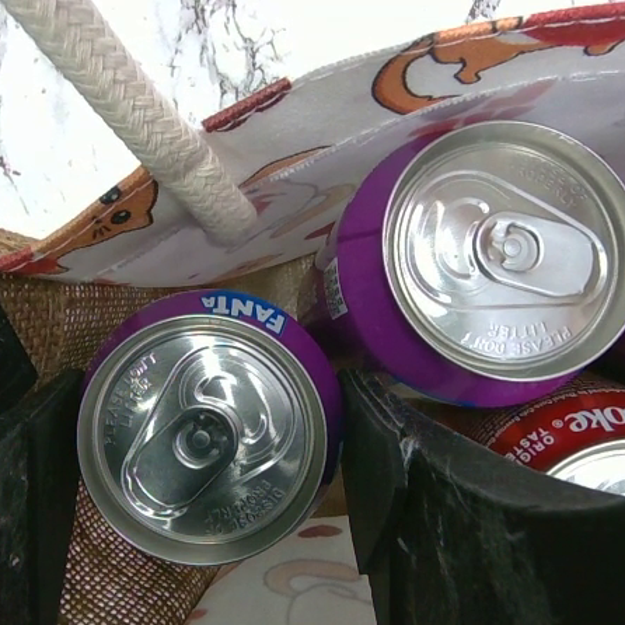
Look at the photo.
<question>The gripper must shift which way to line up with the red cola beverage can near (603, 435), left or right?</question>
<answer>right</answer>
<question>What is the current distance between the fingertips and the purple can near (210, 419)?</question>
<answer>3.4 centimetres</answer>
